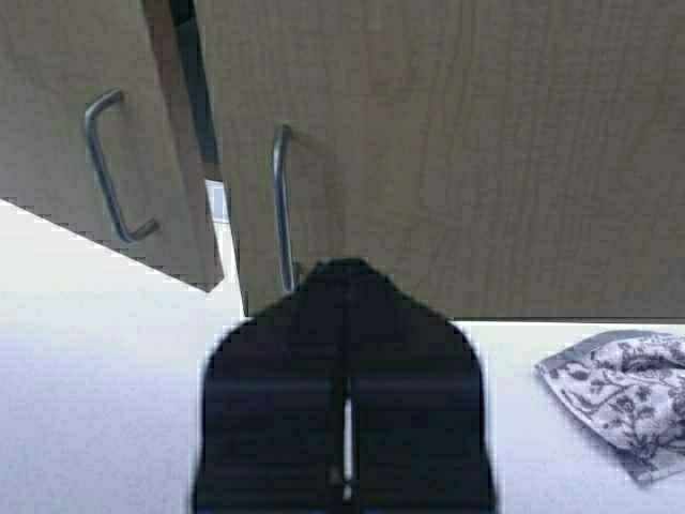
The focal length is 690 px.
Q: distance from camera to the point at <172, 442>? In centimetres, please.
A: 68.8 centimetres
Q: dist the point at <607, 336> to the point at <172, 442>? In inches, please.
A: 19.5 inches
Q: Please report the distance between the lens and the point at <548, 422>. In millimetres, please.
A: 711 millimetres
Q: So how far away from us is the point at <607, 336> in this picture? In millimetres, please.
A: 799 millimetres
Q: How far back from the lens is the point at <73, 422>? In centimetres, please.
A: 70.3 centimetres
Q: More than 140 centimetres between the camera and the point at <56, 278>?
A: no
